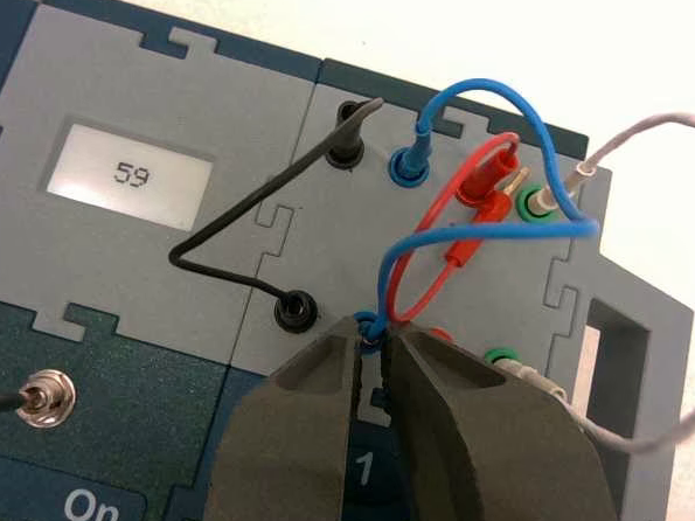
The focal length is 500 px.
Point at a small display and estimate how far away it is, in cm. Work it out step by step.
Position in the image: (123, 175)
Endpoints: (60, 157), (203, 198)
Apparent span = √((203 − 60)² + (198 − 157)²) = 149 px
Actual span ≈ 4.9 cm
Distance from the camera = focal length × actual span / apparent span = 500 × 4.9 / 149 = 16.4 cm
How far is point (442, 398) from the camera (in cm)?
8.4
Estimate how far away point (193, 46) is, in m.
0.174
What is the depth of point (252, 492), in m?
0.069
